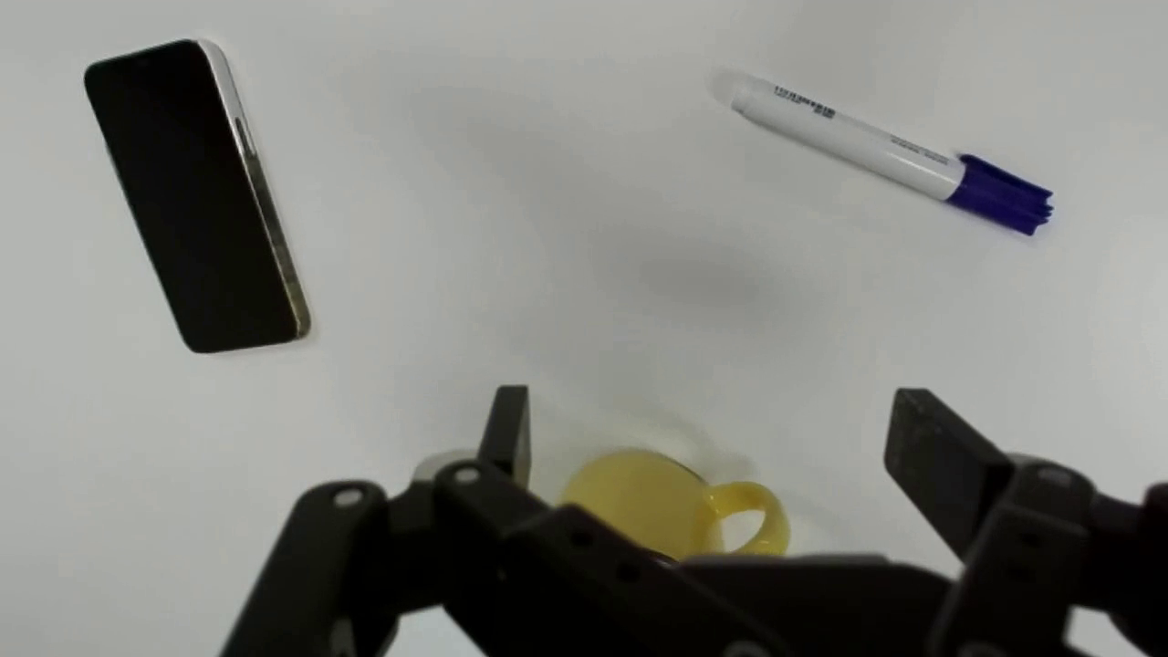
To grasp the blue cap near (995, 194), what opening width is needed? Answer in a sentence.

The span of the blue cap near (995, 194) from edge to edge is 19 mm.

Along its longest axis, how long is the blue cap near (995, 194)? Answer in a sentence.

End to end, the blue cap near (995, 194) spans about 37 mm.

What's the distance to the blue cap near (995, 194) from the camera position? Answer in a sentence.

The range from the camera to the blue cap near (995, 194) is 270 mm.

